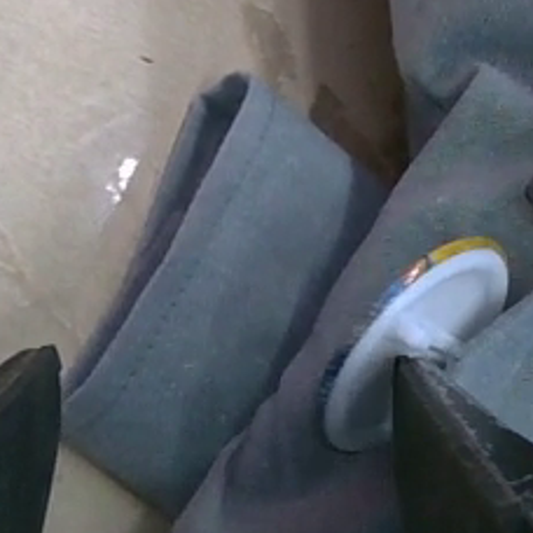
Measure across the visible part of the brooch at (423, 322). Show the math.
True size ≈ 4.2 cm
Opposite edges: (325, 428), (495, 245)
Size in pixels = √((495 - 325)² + (428 - 245)²) = 250 px
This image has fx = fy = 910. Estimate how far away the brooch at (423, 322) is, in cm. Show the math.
Distance from the camera = focal length × true size / size in pixels = 910 × 4.2 / 250 = 15.3 cm
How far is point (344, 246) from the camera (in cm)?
20.6
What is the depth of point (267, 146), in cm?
19.9
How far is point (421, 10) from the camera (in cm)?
20.4
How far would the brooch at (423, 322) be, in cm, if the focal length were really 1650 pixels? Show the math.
Distance from the camera = focal length × true size / size in pixels = 1650 × 4.2 / 250 = 27.7 cm
